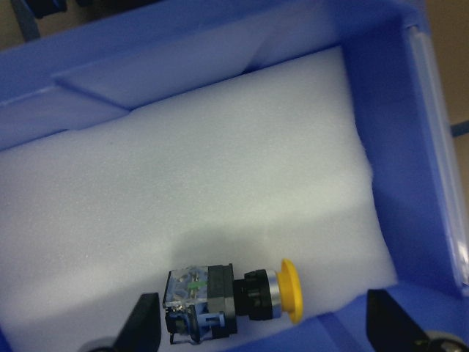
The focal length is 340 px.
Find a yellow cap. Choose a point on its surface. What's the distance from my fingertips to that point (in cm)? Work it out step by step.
Where the fingertips would meet: pixel (261, 298), depth ~ 16.0 cm
Yellow cap: pixel (287, 278), depth ~ 18.8 cm
Forward = object depth - fingertip depth = 18.8 - 16.0 = 2.8 cm
Right of the fingertips ~ 1.7 cm
Down from the fingertips ~ -0.1 cm
Straight-line distance = sqrt(forward**2 + right**2 + down**2) = sqrt(2.8**2 + 1.7**2 + (-0.1)**2) = 3.3 cm
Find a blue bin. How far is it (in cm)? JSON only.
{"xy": [111, 66], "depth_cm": 10.6}
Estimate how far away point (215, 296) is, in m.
0.177
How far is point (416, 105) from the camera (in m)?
0.191
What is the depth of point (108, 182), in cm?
20.9
